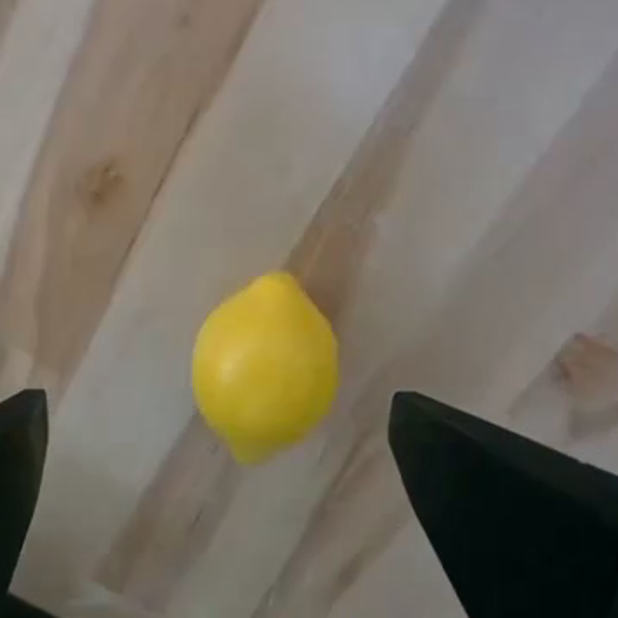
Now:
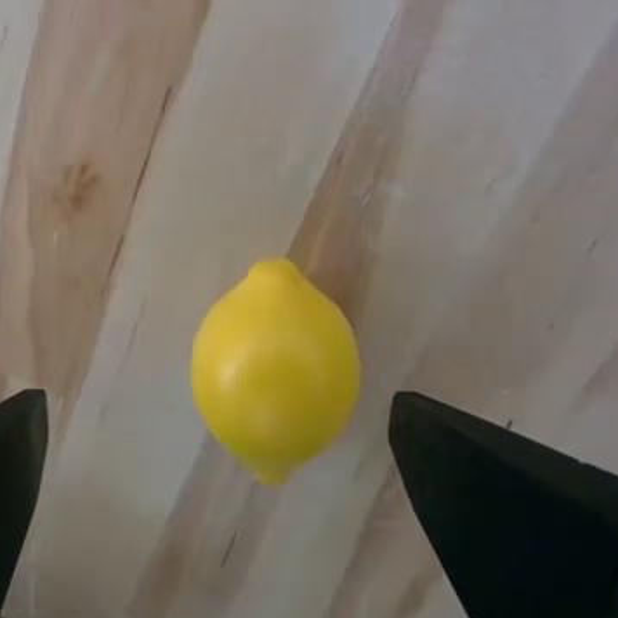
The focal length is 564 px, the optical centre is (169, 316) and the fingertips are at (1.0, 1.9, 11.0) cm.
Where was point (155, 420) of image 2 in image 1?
[144, 400]
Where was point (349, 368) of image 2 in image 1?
[330, 372]
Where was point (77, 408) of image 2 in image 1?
[72, 383]
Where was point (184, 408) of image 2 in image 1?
[175, 391]
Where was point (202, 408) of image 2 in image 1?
[198, 396]
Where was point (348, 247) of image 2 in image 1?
[337, 267]
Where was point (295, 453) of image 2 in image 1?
[276, 441]
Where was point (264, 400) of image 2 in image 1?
[257, 393]
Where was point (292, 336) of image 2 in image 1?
[287, 341]
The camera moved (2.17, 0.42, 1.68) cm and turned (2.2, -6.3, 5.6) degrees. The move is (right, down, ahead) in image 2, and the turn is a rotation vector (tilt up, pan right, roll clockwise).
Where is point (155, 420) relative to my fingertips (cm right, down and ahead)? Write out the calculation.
Same point in image 1: (144, 400)
Lens distortion: small
Without the rotation = (144, 400) rotated by (-2.2, 6.3, -5.6) degrees = (215, 421)
Parallax in x = 215 − 155 = 60 px
Pixels from centre = 215 − 169 = 46 px
Depth = (focal length × move right − pixels from centre × move ahead) / parallax = (564 × 2.17 − 46 × 1.68) / 60 = (1223.88 − 77.28) / 60 = 1146.6 / 60 = 19.1 cm
Right of the camera = (x − centre x) × depth / focal length = (155 − 169) × 19.1 / 564 = -0.5 cm
Down from the camera = (y − centre y) × depth / focal length = (420 − 316) × 19.1 / 564 = 3.5 cm
From the fingertips = (right, down, depth) − fingertips = (-0.5, 3.5, 19.1) − (1.0, 1.9, 11.0) = (-1.5, 1.6, 8.1) cm
Between the fingers? no
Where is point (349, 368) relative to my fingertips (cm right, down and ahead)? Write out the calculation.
Same point in image 1: (330, 372)
Lens distortion: small
Without the rotation = (330, 372) rotated by (-2.2, 6.3, -5.6) degrees = (406, 377)
Parallax in x = 406 − 349 = 57 px
Pixels from centre = 406 − 169 = 237 px
Depth = (focal length × move right − pixels from centre × move ahead) / parallax = (564 × 2.17 − 237 × 1.68) / 57 = (1223.88 − 398.16) / 57 = 825.72 / 57 = 14.5 cm
Right of the camera = (x − centre x) × depth / focal length = (349 − 169) × 14.5 / 564 = 4.6 cm
Down from the camera = (y − centre y) × depth / focal length = (368 − 316) × 14.5 / 564 = 1.3 cm
From the fingertips = (right, down, depth) − fingertips = (4.6, 1.3, 14.5) − (1.0, 1.9, 11.0) = (3.6, -0.6, 3.5) cm
Between the fingers? no
